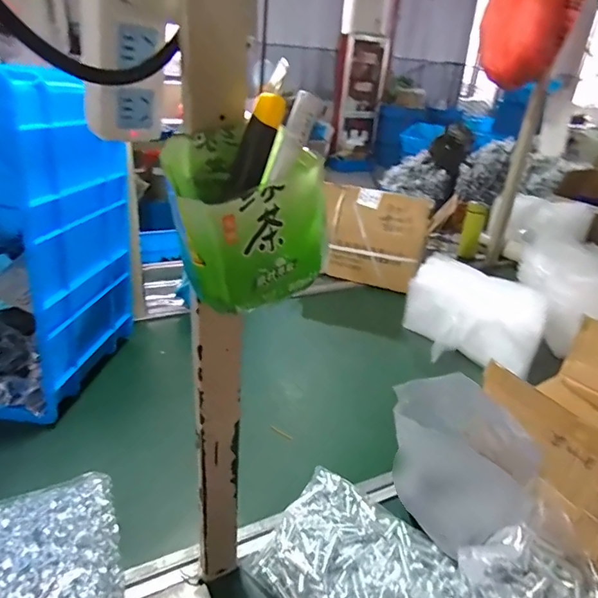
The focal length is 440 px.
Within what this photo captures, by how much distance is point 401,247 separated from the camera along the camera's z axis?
4.138 feet

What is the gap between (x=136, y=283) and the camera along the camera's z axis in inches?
39.24

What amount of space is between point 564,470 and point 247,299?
439 millimetres

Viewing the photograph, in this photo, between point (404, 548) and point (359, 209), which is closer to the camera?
point (404, 548)

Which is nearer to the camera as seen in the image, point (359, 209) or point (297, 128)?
point (297, 128)

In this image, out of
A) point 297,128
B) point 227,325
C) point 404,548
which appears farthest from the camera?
point 404,548

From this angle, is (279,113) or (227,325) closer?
(279,113)

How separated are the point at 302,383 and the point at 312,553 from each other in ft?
1.706

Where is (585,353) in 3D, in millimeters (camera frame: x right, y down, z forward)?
(458, 88, 709)

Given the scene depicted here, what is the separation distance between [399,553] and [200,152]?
1.715ft

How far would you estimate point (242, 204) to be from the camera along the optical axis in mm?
246

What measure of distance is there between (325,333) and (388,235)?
365 millimetres

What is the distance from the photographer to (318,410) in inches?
40.31

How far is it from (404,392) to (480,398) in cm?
9.2

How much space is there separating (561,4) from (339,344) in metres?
1.010

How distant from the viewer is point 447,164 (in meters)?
2.043

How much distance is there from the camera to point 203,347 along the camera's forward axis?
386mm

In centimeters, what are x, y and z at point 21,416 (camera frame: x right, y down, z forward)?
(-46.1, 19.5, 73.6)

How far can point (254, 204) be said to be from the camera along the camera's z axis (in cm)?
24.9

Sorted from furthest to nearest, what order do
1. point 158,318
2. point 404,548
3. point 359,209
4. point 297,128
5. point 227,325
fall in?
1. point 359,209
2. point 158,318
3. point 404,548
4. point 227,325
5. point 297,128

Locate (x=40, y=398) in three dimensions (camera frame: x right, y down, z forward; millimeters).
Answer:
(-434, 167, 744)

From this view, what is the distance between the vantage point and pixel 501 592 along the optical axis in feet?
1.606

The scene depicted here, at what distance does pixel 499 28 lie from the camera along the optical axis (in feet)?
3.741
